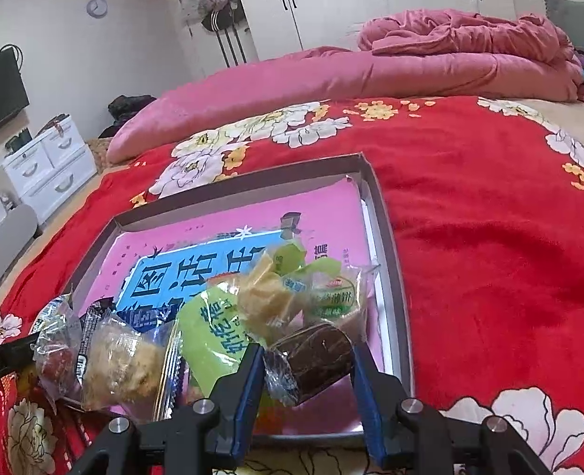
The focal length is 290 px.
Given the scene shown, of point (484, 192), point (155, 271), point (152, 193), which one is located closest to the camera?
point (484, 192)

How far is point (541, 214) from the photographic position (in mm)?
155

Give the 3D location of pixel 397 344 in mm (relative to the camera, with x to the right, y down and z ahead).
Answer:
(50, 50, 125)

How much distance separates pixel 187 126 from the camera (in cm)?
61.3

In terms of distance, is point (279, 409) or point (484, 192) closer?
point (279, 409)

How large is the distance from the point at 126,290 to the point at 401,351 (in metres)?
0.244

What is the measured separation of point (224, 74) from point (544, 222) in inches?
29.83

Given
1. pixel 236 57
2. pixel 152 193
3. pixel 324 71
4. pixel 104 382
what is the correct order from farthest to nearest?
pixel 236 57
pixel 324 71
pixel 152 193
pixel 104 382

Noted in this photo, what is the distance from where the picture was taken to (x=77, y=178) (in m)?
1.292

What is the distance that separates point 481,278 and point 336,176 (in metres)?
0.158

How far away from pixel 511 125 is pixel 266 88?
48.6 centimetres

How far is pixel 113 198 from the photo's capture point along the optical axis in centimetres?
46.1

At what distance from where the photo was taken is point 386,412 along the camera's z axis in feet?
0.228

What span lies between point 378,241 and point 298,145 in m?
0.201

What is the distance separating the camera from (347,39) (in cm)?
201.9

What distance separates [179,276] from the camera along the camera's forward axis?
0.232 metres

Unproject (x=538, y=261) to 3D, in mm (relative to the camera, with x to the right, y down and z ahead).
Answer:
(158, 9, 136)

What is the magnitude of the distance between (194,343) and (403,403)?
107 mm

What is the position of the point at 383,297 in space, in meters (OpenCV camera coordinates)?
(0.053, 0.034, 0.160)

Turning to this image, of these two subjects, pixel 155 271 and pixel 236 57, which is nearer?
pixel 155 271

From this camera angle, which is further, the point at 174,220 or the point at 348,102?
the point at 348,102

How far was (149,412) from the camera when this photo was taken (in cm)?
10.5

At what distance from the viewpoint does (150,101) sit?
195.8cm
